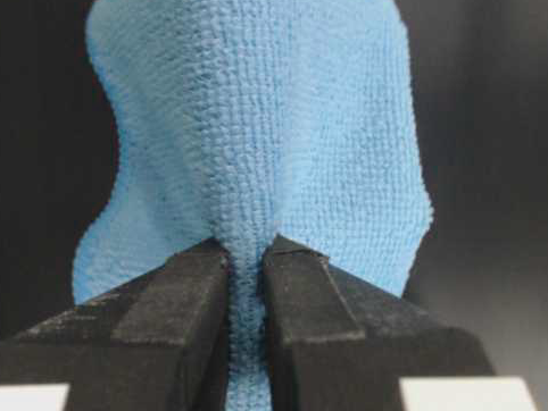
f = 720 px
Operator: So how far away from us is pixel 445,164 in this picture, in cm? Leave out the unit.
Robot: 30.8
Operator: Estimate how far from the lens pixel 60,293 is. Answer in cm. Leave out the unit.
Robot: 31.4
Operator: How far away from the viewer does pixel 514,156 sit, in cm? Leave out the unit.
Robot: 30.7
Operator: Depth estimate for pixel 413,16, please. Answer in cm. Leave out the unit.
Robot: 29.3
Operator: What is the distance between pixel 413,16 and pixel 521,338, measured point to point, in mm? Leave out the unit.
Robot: 153
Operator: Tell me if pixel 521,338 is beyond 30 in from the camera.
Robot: Nope.
